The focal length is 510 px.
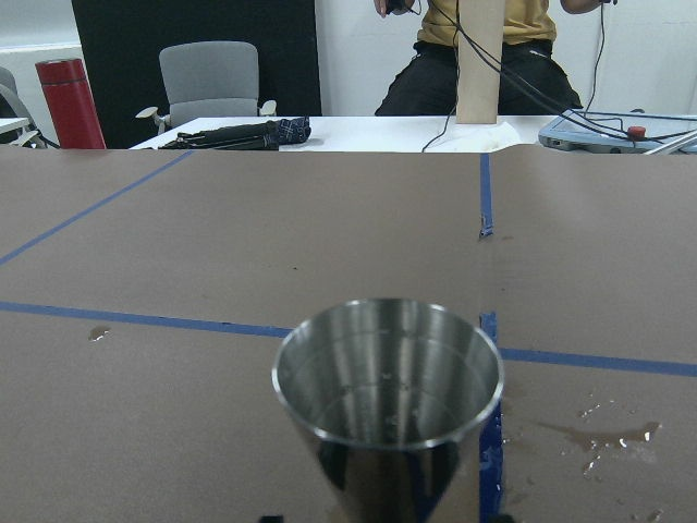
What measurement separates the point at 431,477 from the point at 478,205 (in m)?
0.41

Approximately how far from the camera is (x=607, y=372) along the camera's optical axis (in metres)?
0.27

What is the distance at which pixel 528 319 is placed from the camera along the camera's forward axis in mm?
316

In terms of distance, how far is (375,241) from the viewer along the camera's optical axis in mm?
429

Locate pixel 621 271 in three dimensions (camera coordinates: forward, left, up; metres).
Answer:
(0.361, -0.194, -0.005)

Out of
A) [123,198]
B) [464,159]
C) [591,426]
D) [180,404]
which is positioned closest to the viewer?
[591,426]

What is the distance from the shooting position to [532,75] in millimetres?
1405

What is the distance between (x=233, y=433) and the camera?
0.25m

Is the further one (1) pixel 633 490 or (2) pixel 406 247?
(2) pixel 406 247

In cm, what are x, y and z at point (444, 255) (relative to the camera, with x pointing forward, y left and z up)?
(39.9, -7.5, 0.7)

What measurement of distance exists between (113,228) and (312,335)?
425 mm

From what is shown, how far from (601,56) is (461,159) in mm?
2017

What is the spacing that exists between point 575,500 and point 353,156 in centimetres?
51.8

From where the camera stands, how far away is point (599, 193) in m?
0.49

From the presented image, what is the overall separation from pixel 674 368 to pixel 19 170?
77.3cm

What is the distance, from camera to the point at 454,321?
11.8cm

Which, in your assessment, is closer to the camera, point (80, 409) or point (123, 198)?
point (80, 409)

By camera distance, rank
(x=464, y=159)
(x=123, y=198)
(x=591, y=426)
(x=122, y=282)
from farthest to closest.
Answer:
(x=464, y=159) → (x=123, y=198) → (x=122, y=282) → (x=591, y=426)

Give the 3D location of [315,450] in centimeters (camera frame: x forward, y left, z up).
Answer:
(11.0, 0.7, -4.0)

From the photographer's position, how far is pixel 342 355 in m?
0.13

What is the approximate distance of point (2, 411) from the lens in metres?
0.27

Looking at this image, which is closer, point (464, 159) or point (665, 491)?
point (665, 491)
